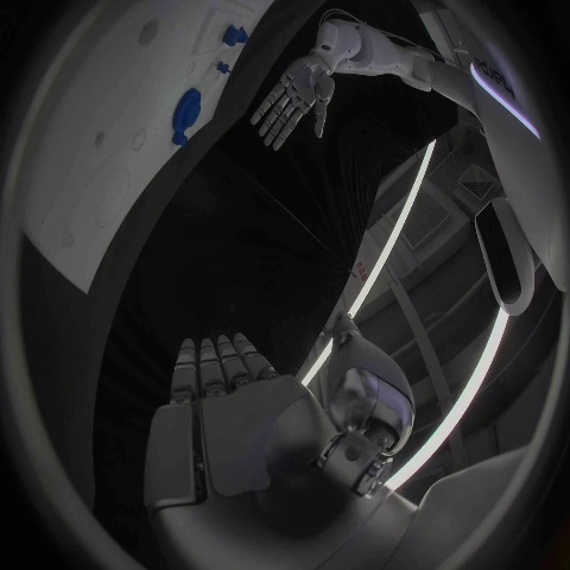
- Figure out whether the spot at pixel (213, 114) or the spot at pixel (149, 165) is nearer the camera.
- The spot at pixel (149, 165).
- Straight-line distance, the spot at pixel (149, 165) to the spot at pixel (213, 114)? Roughly is fine. Don't use digits.
- Twenty-two centimetres.
